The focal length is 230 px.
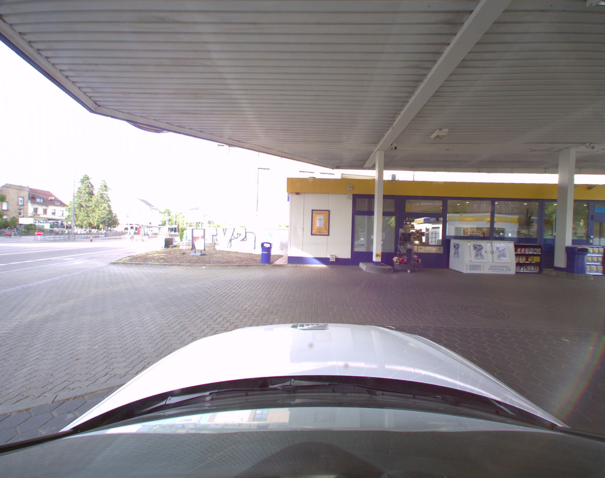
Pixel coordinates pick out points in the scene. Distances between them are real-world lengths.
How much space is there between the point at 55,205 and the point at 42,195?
5.28 m

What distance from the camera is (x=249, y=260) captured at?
10645 mm

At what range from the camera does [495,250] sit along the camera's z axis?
823 cm

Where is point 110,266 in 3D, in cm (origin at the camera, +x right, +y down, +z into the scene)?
(-929, 133, 1074)

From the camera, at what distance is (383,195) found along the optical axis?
9.27 m

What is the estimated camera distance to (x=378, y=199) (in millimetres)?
8378

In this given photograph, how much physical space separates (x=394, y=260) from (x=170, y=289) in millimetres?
7173

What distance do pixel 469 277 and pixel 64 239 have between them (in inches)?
1731

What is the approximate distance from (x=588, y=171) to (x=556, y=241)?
17.3 feet

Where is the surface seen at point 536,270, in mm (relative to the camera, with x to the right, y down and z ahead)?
(8763, 1219, 8616)

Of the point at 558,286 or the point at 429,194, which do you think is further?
the point at 429,194

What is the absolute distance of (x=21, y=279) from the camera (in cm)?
776

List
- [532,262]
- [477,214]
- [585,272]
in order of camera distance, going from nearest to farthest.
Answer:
[585,272]
[532,262]
[477,214]

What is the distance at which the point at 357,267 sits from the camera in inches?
353

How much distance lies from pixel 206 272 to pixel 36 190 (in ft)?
324

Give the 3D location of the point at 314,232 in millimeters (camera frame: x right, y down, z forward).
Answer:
(315, -218, 9347)

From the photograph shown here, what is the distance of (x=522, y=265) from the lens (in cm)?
895

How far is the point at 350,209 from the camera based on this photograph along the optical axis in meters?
9.34

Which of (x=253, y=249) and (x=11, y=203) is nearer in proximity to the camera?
(x=253, y=249)

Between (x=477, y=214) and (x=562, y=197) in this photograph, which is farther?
(x=477, y=214)

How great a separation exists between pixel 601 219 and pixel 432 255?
674 cm

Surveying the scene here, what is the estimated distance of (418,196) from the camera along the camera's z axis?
9.22 meters

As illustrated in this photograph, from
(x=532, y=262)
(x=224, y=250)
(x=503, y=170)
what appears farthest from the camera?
(x=224, y=250)
